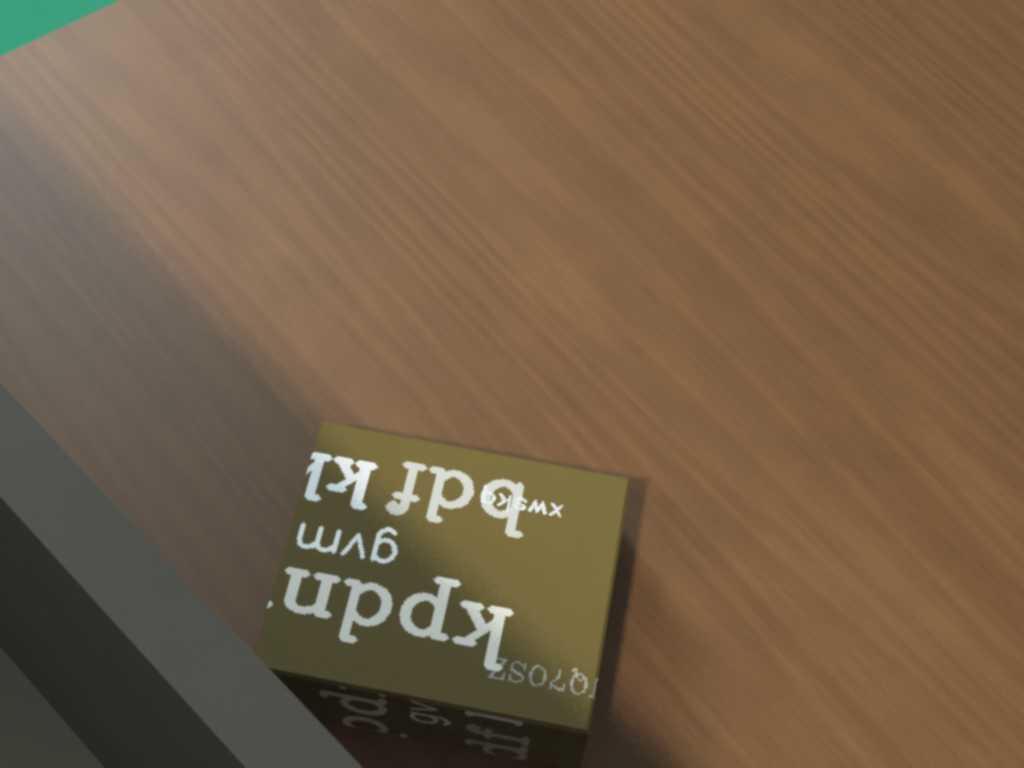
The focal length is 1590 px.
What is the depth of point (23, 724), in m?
0.39
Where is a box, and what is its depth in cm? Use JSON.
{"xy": [447, 594], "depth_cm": 39.1}
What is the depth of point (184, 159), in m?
0.50
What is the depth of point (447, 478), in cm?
40.9
